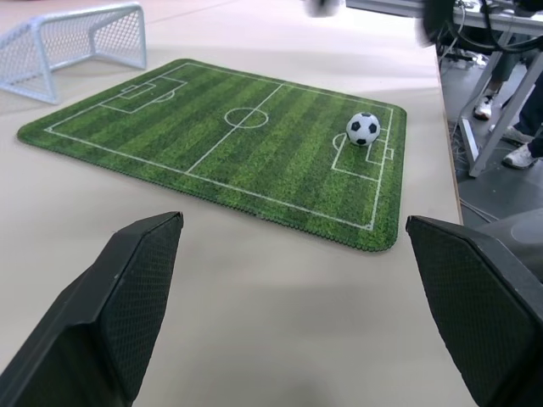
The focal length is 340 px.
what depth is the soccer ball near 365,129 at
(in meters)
0.229 m
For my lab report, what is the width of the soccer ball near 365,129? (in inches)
0.9 in
